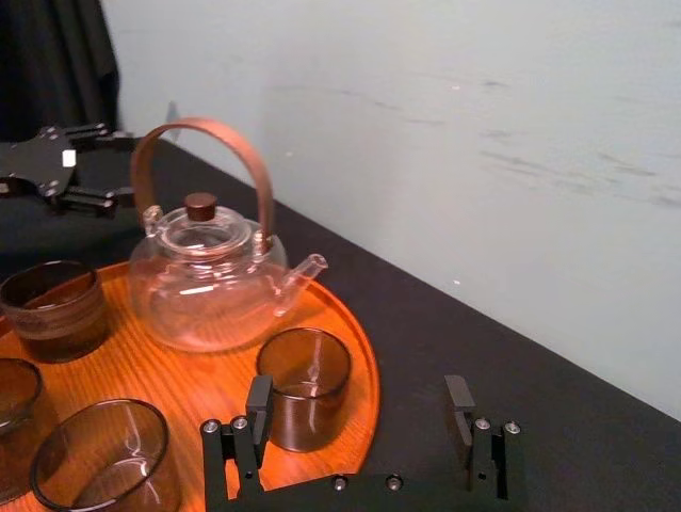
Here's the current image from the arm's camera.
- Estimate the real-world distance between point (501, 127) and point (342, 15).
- 22.3 centimetres
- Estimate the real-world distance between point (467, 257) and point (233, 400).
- 27.7 centimetres
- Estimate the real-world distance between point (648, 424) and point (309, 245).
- 38.9 centimetres
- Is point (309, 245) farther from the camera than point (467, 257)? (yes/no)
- yes
